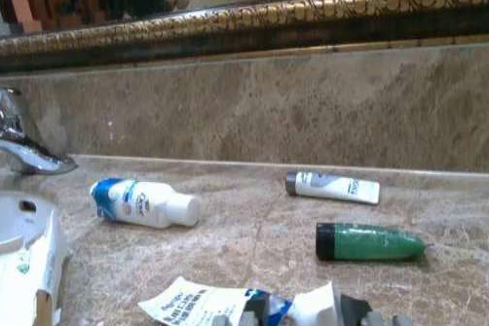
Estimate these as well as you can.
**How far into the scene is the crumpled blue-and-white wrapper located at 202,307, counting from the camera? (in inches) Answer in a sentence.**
The estimated depth of the crumpled blue-and-white wrapper located at 202,307 from the camera is 10.1in.

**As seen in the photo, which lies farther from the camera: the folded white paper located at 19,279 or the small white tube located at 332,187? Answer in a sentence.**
Of the folded white paper located at 19,279 and the small white tube located at 332,187, the one sitting further away is the small white tube.

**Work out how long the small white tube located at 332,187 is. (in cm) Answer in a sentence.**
The real-world length of the small white tube located at 332,187 comes to approximately 11.5cm.

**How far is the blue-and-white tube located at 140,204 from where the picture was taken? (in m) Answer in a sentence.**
The depth of the blue-and-white tube located at 140,204 is 0.366m.

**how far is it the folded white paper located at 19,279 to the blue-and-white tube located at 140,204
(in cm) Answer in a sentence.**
Going straight from the folded white paper located at 19,279 to the blue-and-white tube located at 140,204 covers 12.2cm.

